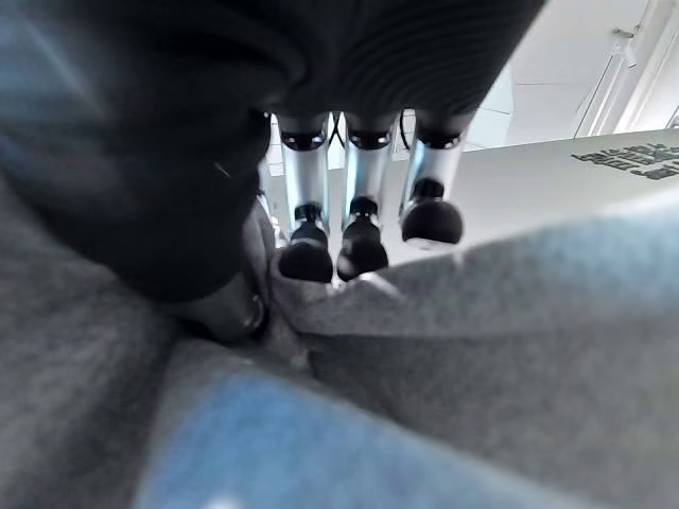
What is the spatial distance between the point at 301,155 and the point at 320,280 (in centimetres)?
5.8

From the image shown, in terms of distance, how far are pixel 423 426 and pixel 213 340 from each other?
59 millimetres

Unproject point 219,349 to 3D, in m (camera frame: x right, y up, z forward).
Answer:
(-0.026, -0.020, 0.083)

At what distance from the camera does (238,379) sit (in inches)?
2.76

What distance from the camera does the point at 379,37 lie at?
0.063m

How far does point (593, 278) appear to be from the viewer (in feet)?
0.243

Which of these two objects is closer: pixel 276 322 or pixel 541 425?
pixel 541 425

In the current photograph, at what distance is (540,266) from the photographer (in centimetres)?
7.9

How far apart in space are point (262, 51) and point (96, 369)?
6.3 centimetres

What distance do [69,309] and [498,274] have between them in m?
0.092

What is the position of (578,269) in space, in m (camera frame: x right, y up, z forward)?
(0.058, 0.000, 0.076)

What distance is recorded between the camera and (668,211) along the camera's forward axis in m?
0.071

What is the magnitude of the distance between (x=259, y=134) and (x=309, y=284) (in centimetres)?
5.0

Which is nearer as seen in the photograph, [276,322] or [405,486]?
[405,486]

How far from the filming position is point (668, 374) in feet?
0.213

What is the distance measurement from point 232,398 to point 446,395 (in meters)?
0.049

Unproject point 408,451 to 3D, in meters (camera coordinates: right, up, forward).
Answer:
(0.015, -0.032, 0.059)

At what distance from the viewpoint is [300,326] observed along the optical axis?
0.333 ft

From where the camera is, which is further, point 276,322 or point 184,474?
point 276,322

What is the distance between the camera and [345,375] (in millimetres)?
90

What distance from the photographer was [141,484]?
0.060 metres
